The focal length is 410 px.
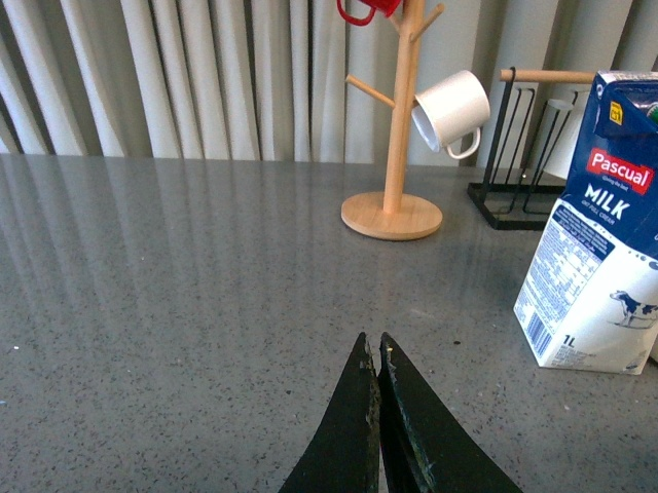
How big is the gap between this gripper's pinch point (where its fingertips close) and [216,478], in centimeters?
17.5

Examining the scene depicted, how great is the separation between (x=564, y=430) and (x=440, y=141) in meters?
0.310

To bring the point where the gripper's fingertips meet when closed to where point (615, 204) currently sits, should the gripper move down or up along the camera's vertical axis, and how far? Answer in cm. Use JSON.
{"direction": "up", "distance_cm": 5.2}

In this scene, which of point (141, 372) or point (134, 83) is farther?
point (134, 83)

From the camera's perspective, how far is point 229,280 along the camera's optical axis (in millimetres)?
399

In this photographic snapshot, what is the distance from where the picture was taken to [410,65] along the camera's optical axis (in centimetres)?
42.7

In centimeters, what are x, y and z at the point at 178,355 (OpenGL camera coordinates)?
(-11.3, -7.7, -30.6)

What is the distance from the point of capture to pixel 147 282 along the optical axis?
39.0 cm

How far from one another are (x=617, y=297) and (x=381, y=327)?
0.167m

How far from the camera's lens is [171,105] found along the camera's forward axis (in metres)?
0.690

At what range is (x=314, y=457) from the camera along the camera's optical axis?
0.206 feet

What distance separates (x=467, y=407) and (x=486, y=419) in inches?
0.55

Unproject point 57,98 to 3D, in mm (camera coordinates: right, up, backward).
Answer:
(-455, 259, -680)

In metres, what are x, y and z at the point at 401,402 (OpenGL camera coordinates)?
(0.013, -0.027, -0.073)

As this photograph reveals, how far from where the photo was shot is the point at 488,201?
1.948 feet

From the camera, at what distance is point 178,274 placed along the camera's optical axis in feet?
1.327

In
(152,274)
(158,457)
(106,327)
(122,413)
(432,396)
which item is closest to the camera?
(432,396)

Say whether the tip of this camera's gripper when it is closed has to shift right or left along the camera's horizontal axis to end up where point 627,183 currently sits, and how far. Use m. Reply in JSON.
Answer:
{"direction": "right", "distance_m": 0.174}

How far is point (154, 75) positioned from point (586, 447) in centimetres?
72.2

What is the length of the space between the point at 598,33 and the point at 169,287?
69.8 cm

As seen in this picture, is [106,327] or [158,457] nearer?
[158,457]

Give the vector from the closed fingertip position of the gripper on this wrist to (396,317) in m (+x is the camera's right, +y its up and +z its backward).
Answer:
(0.049, -0.035, -0.255)

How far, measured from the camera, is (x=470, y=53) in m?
0.629

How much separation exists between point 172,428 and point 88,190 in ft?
1.549

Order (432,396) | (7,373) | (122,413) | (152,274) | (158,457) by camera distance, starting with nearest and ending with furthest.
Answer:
(432,396)
(158,457)
(122,413)
(7,373)
(152,274)

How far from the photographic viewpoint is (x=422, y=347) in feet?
1.058
